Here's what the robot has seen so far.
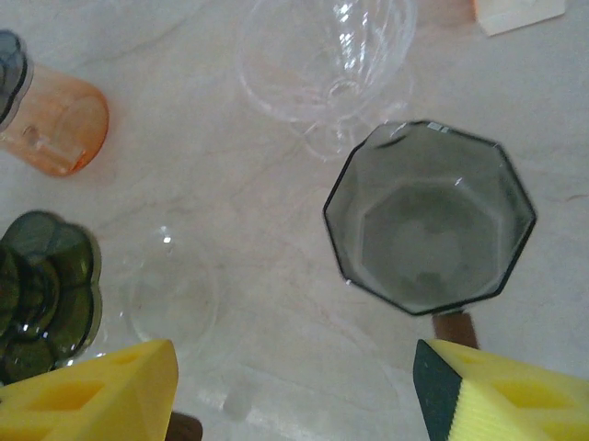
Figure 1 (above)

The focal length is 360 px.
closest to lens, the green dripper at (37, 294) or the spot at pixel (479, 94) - the green dripper at (37, 294)
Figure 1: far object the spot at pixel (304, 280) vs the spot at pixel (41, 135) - the spot at pixel (41, 135)
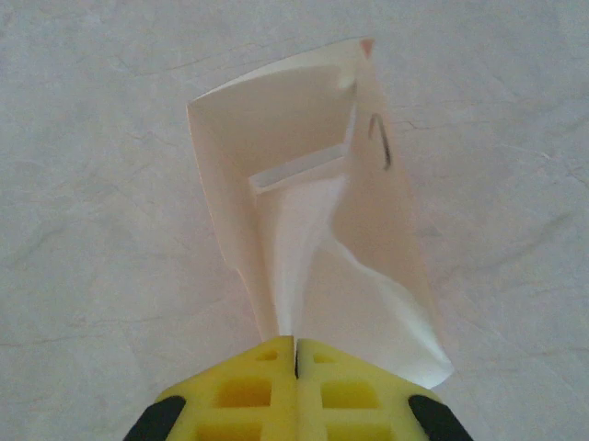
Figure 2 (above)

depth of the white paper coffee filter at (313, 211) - 199 mm
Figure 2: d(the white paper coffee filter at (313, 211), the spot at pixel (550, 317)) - 135 mm
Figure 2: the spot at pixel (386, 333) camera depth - 188 mm
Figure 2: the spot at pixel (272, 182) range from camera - 201 mm
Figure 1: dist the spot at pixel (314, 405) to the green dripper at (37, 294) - 180 mm
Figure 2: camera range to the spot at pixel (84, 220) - 208 mm
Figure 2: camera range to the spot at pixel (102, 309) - 202 mm
